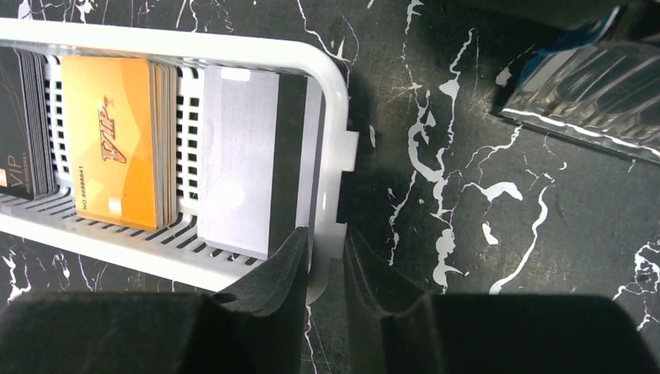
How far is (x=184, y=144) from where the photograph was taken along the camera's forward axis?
0.181 m

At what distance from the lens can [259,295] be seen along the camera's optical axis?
0.076m

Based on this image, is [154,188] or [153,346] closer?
[153,346]

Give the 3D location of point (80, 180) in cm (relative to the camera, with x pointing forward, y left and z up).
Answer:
(18.6, 13.7, 0.4)

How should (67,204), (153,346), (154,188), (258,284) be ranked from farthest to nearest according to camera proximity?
(67,204)
(154,188)
(258,284)
(153,346)

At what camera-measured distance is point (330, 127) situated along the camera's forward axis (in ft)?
0.405

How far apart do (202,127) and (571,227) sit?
0.173 metres

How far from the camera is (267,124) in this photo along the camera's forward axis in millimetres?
153

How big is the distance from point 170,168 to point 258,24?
0.284 feet

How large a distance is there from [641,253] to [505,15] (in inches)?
4.41

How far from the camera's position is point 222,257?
166 mm

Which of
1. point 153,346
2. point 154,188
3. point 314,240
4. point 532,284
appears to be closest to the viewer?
point 153,346

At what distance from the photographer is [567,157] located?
5.53 inches

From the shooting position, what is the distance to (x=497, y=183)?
0.150 m

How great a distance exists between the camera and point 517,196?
14.9cm

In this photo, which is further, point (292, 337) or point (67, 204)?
point (67, 204)

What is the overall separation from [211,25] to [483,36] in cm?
12.9

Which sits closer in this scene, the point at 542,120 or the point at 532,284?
the point at 542,120

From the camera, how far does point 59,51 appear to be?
0.171 m

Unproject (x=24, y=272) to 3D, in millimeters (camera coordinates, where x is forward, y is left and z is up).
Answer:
(255, 230, -65)

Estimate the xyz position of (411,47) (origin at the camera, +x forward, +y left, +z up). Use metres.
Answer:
(0.149, -0.035, 0.060)

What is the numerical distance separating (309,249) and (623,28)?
112 millimetres
